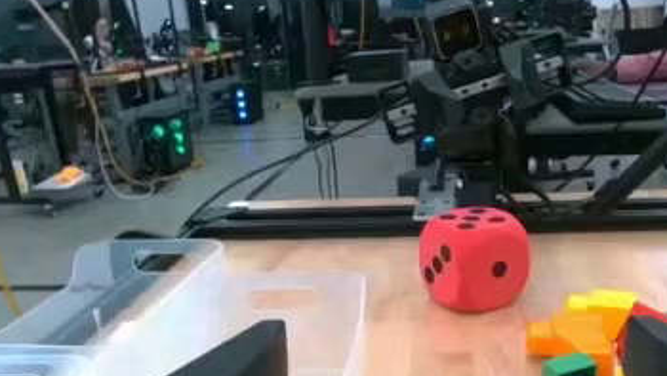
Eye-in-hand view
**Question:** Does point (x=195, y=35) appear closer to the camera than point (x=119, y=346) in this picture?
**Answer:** no

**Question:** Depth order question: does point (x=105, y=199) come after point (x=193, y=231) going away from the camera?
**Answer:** yes

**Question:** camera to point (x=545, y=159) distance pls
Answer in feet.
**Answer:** about 3.6 feet

